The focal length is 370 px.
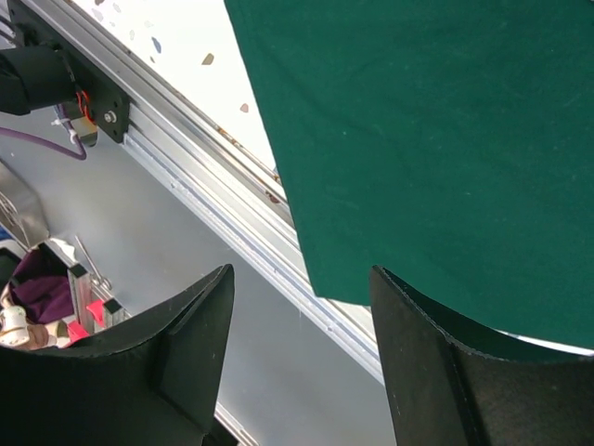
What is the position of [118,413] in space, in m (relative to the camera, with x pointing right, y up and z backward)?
(-0.031, -0.031, -0.060)

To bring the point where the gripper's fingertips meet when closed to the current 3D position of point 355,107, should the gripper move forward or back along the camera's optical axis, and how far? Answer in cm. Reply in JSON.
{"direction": "forward", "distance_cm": 10.5}

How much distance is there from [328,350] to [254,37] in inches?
12.68

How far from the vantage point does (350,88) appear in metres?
0.250

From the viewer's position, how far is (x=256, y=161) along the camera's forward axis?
0.339 meters

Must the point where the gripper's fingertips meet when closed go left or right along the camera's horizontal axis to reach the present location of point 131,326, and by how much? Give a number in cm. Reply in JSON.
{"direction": "left", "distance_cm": 3.9}

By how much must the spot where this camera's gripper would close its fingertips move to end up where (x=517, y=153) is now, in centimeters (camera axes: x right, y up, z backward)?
(12.6, 6.2, -6.3)

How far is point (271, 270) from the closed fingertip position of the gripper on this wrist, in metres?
0.255

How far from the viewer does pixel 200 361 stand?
0.101 m

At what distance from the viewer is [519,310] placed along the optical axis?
0.259 m

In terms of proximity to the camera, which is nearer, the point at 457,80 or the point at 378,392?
the point at 457,80

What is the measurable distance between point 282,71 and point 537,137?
0.577ft

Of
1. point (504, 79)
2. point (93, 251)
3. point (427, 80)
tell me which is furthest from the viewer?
point (93, 251)

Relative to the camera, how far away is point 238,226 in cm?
39.8

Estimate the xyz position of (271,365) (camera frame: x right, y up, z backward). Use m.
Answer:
(-0.046, -0.190, -0.507)

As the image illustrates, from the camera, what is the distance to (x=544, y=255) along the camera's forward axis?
0.231 m

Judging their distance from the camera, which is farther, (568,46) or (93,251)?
(93,251)

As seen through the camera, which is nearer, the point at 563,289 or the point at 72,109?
the point at 563,289

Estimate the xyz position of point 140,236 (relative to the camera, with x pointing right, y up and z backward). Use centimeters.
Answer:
(-24.4, -1.1, -54.2)

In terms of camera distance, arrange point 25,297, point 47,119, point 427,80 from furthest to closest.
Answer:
point 25,297 > point 47,119 > point 427,80

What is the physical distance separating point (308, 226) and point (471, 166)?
0.151 metres

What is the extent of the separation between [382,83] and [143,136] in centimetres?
29.8

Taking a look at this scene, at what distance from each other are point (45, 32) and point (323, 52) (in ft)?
1.190

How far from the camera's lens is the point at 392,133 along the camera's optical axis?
249 mm

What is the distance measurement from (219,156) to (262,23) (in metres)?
0.140

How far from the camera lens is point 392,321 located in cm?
11.2

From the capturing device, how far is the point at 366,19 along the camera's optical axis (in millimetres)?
222
